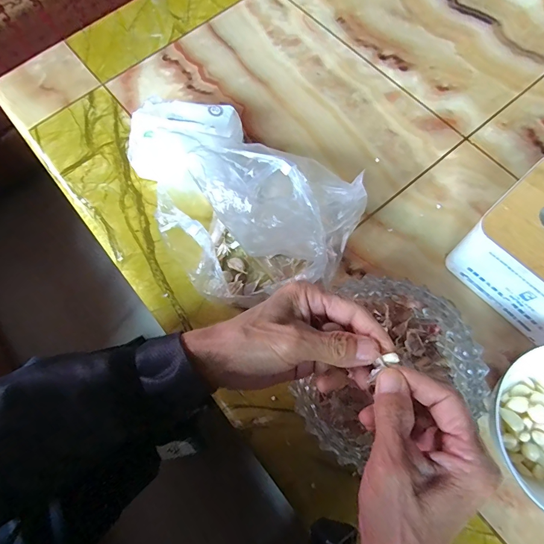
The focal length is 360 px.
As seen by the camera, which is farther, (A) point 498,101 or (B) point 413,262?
(A) point 498,101

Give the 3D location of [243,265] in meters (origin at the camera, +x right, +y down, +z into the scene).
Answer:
(-0.033, -0.007, 0.417)

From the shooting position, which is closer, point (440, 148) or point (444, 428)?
point (444, 428)

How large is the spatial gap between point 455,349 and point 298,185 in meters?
0.232

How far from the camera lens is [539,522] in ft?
1.062

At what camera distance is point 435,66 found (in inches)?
20.04

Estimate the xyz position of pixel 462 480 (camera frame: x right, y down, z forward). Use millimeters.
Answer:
(110, 121, 202)

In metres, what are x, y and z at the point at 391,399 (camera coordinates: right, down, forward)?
(0.078, 0.083, 0.229)

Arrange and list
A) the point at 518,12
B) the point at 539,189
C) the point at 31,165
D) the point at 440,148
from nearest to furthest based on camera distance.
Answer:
the point at 539,189, the point at 440,148, the point at 518,12, the point at 31,165

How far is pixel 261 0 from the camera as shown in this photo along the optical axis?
577mm

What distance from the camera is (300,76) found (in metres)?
0.514

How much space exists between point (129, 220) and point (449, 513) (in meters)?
0.429

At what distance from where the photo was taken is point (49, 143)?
507mm

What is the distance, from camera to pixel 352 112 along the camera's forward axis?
489 mm

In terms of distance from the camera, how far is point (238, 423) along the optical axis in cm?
37.0

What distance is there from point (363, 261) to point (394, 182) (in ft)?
0.380

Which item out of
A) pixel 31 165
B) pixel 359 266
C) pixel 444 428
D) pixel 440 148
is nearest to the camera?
pixel 444 428

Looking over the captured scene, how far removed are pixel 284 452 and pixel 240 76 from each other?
0.498 m

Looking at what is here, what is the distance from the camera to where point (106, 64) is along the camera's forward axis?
0.549 metres

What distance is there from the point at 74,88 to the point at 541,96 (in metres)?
0.658

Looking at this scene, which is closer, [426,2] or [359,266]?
[359,266]

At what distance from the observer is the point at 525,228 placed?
1.056 ft
